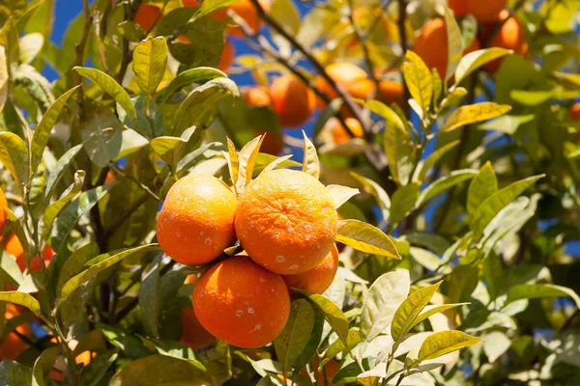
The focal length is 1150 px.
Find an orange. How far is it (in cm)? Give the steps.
Pixel: (286, 221)
Edge pixels: (266, 172), (306, 270)
Span in the image = √((306 − 266)² + (270 − 172)²) = 106 px
Physical span ≈ 7.3 cm
Distance = focal length × physical span ÷ span in the image = 1150 × 7.3 ÷ 106 = 79.2 cm
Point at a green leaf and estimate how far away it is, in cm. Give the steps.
Pixel: (100, 268)
Edge pixels: (56, 304), (158, 244)
Span in the image = √((158 − 56)² + (304 − 244)²) = 118 px
Physical span ≈ 8.6 cm
Distance = focal length × physical span ÷ span in the image = 1150 × 8.6 ÷ 118 = 83.8 cm
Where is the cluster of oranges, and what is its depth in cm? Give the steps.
Pixel: (267, 258)
Edge pixels: (184, 341), (311, 177)
Span in the image = √((311 − 184)² + (341 − 177)²) = 207 px
Physical span ≈ 14.4 cm
Distance = focal length × physical span ÷ span in the image = 1150 × 14.4 ÷ 207 = 80.0 cm
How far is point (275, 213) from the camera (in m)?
0.78
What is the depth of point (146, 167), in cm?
101.7
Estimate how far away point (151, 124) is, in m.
0.92
